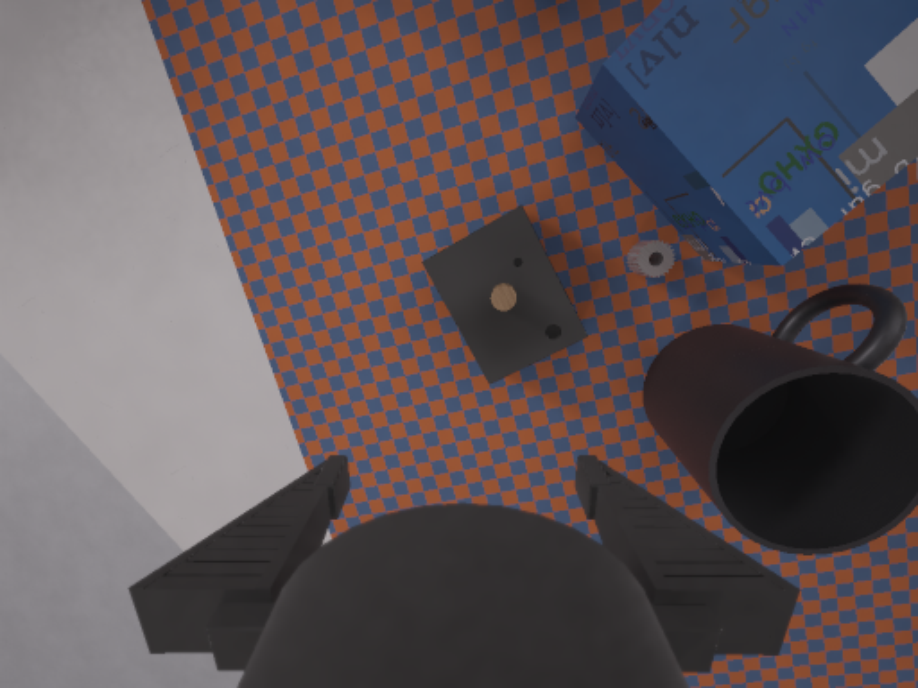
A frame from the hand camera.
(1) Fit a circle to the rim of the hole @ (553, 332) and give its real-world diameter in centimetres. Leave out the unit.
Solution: 0.9
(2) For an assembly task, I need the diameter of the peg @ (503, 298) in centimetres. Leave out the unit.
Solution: 1.3
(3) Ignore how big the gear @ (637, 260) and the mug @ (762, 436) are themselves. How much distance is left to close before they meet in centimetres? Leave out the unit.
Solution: 4.2
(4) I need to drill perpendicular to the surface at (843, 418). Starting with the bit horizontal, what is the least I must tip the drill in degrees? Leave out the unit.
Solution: 0
